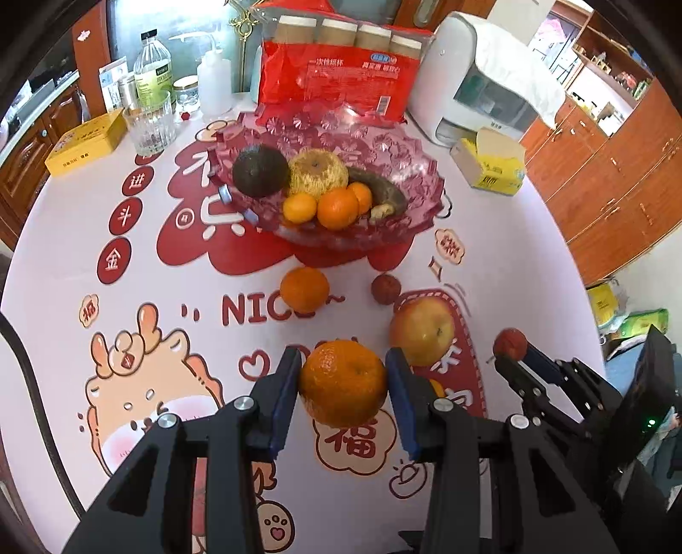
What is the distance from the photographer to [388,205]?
253 mm

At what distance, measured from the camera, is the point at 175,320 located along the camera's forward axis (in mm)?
221

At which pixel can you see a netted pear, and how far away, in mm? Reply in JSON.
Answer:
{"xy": [318, 173], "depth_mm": 254}

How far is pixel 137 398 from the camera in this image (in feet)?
0.59

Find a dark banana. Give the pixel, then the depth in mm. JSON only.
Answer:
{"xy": [384, 190], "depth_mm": 271}

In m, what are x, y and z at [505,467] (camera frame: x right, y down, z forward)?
(0.049, 0.052, 0.052)

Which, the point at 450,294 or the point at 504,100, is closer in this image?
the point at 450,294

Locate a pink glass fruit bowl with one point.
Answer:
(401, 156)

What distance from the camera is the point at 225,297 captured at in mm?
243

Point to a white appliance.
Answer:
[473,81]

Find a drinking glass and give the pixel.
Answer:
(150, 128)

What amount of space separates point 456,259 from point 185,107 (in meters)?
0.54

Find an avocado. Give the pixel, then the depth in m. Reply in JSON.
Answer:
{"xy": [260, 171], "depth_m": 0.215}

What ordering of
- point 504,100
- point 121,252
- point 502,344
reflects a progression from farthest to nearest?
1. point 504,100
2. point 121,252
3. point 502,344

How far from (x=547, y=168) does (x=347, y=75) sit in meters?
1.89

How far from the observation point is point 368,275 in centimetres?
28.8

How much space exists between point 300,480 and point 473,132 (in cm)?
59.1

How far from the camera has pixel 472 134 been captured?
15.45 inches

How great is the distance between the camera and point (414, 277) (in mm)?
302

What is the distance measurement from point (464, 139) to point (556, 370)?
1.427 feet

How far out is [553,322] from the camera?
1.101ft

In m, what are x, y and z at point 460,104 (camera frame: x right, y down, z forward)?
(0.212, -0.325, 0.339)

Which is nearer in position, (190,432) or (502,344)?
(190,432)
